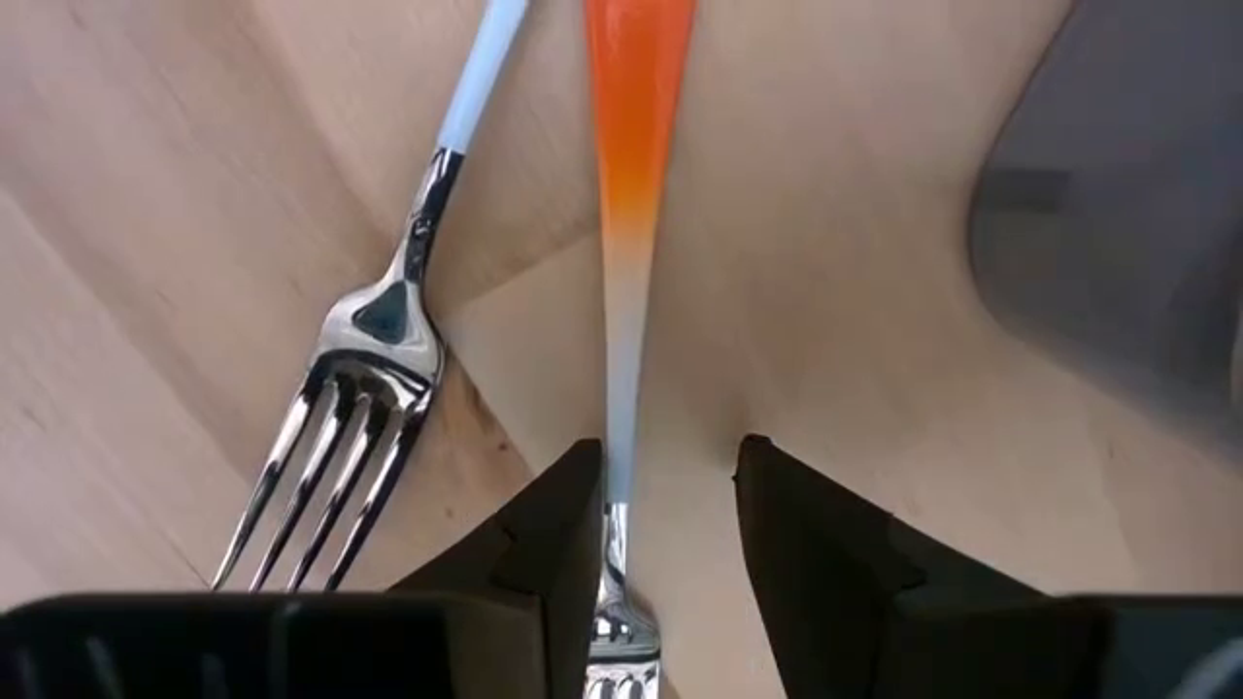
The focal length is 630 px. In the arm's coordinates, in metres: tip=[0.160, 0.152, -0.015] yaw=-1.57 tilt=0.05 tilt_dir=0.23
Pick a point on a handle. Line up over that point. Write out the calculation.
Handle: pixel (494, 47)
Going straight down, the gripper lands at: (678, 459)
Offset right in the picture ≈ -0.028 m
Offset up in the picture ≈ 0.065 m
Picture right, in the arm's axes = (cos(yaw), sin(yaw)) = (cos(-1.57), sin(-1.57)) = (0.001, -1.000)
Picture up, in the arm's axes = (-sin(yaw), cos(yaw)) = (1.000, 0.001)
Move = offset right × picture right + offset up × picture up = -0.028 × (0.001, -1.000) + 0.065 × (1.000, 0.001) = (0.065, 0.028) m
Goal = tip + move = (0.160, 0.152) + (0.065, 0.028) = (0.225, 0.180) m
Length of the move = √(0.065² + 0.028²) = 0.071 m
Lined up before the move (within 0.02 m)? 0.071 ≥ 0.02, so no
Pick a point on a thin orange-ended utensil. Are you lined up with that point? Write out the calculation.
Thin orange-ended utensil: pixel (649, 68)
Going straight down, the gripper lands at: (678, 459)
Offset right in the picture ≈ -0.007 m
Offset up in the picture ≈ 0.062 m
Picture right, in the arm's axes = (cos(yaw), sin(yaw)) = (cos(-1.57), sin(-1.57)) = (0.001, -1.000)
Picture up, in the arm's axes = (-sin(yaw), cos(yaw)) = (1.000, 0.001)
Move = offset right × picture right + offset up × picture up = -0.007 × (0.001, -1.000) + 0.062 × (1.000, 0.001) = (0.062, 0.007) m
Goal = tip + move = (0.160, 0.152) + (0.062, 0.007) = (0.222, 0.159) m
Length of the move = √(0.062² + 0.007²) = 0.062 m
Lined up (within 0.02 m)? 0.062 ≥ 0.02, so no
